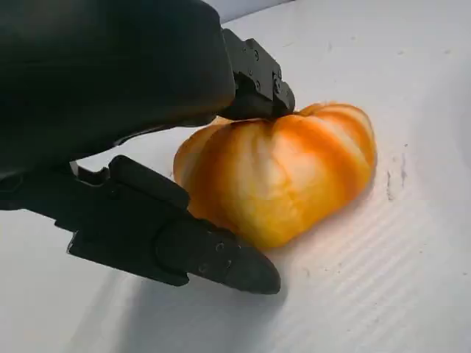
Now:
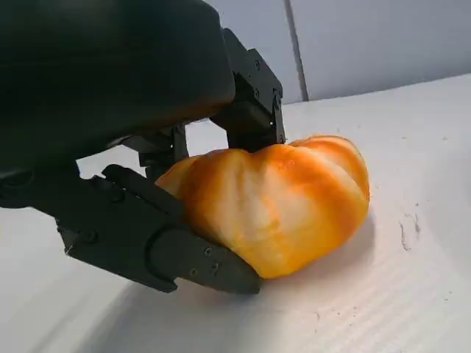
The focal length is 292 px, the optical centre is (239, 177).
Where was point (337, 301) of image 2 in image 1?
[325, 258]
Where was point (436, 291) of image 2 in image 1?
[414, 243]
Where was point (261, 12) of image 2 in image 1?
out of view
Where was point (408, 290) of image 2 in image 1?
[389, 244]
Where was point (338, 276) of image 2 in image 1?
[326, 231]
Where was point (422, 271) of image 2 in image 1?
[404, 222]
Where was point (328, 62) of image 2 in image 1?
out of view
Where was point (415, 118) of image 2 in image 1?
[415, 23]
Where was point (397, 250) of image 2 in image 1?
[382, 200]
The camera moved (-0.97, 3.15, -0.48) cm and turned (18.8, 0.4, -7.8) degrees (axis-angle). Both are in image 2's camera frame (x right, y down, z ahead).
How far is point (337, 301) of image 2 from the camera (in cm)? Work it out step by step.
Same point in image 1: (325, 258)
Lens distortion: small
Without the rotation = (325, 258) rotated by (-18.8, -0.4, 7.8) degrees = (316, 389)
Shift in y = 389 - 301 = 88 px
Pixels from centre = 389 - 177 = 212 px
Depth = (focal length * move down - pixels from centre * move ahead) / shift = (292 * 3.15 - 212 * (-0.48)) / 88 = (919.8 - (-101.76)) / 88 = 1021.56 / 88 = 11.6 cm
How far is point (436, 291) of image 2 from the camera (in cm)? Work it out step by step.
Same point in image 1: (414, 243)
Lens distortion: small
Without the rotation = (414, 243) rotated by (-18.8, -0.4, 7.8) degrees = (420, 384)
Shift in y = 384 - 291 = 93 px
Pixels from centre = 384 - 177 = 207 px
Depth = (focal length * move down - pixels from centre * move ahead) / shift = (292 * 3.15 - 207 * (-0.48)) / 93 = (919.8 - (-99.36)) / 93 = 1019.16 / 93 = 11.0 cm
